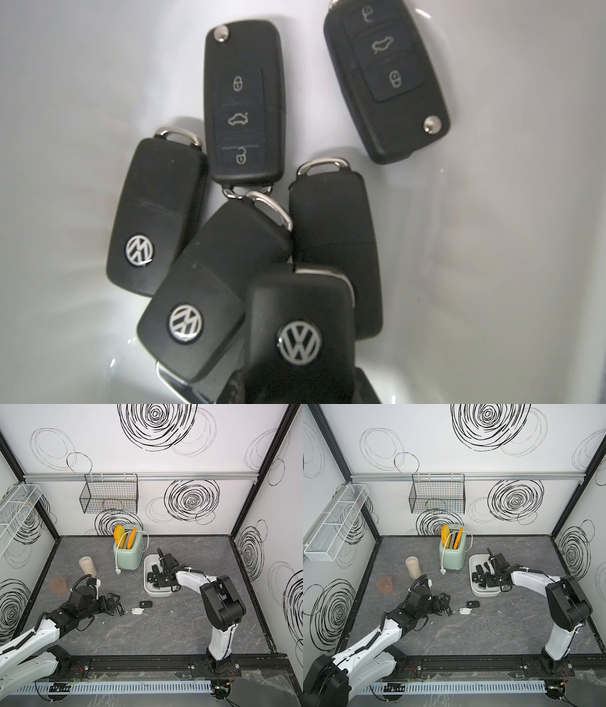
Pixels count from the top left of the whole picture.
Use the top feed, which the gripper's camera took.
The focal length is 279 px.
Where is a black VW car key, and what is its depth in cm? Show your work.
Location: (301, 358)
Opposite edges: (245, 366), (353, 366)
Apparent size = 353 − 245 = 108 px
True size ≈ 3.1 cm
Distance = focal length × true size / apparent size = 279 × 3.1 / 108 = 8.0 cm
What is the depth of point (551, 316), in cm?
6.4
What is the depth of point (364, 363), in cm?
12.1
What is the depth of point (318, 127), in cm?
12.4
